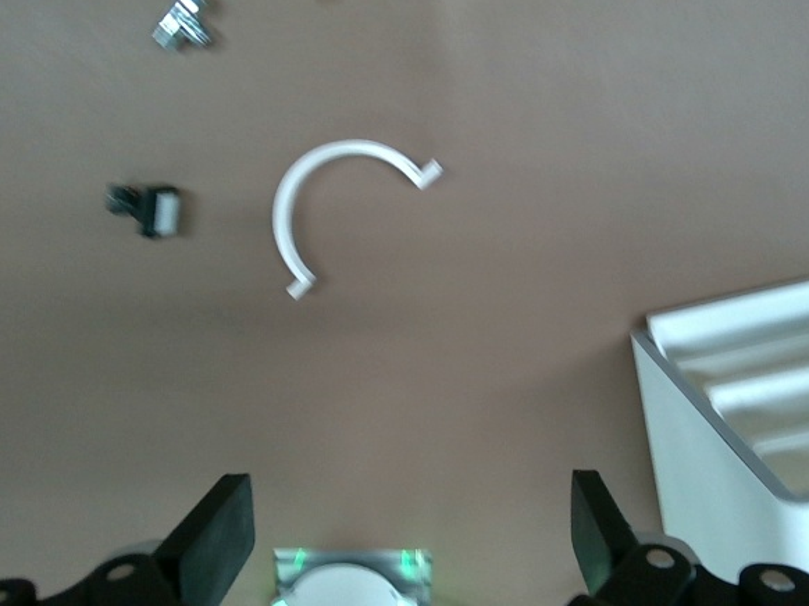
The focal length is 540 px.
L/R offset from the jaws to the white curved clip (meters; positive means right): -0.119
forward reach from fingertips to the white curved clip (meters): 0.369
